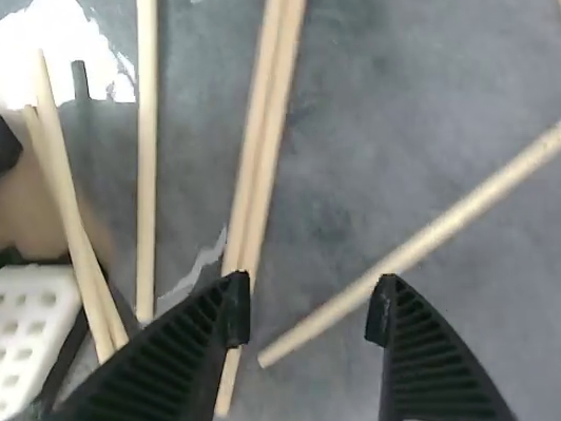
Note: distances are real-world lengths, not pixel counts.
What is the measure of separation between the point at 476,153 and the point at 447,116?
0.016 metres

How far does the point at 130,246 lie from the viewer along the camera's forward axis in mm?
168

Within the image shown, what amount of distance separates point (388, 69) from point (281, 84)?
3.5 cm

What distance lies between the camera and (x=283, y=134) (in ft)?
0.523

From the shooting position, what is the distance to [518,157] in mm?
158

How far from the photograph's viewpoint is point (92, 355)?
0.177 meters

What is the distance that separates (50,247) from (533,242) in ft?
0.555

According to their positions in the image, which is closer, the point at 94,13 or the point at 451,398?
the point at 451,398

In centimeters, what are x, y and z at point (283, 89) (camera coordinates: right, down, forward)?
(0.1, -4.0, 15.7)

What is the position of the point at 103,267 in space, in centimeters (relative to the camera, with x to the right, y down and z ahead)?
(-6.2, 2.0, 17.0)

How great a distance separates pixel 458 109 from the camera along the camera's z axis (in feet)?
0.512

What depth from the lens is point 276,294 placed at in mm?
170

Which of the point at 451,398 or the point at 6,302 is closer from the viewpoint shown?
the point at 451,398

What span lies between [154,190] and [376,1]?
0.096 m

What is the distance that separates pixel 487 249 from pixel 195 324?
0.108 m

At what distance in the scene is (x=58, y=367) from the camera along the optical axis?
176 millimetres

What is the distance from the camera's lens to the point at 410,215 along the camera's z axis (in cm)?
16.3

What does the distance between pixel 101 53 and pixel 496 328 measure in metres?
0.165

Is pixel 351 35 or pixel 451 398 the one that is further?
pixel 351 35

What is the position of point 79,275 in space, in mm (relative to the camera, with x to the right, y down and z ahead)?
(-67, 22, 160)

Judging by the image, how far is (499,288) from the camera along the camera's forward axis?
0.167 metres
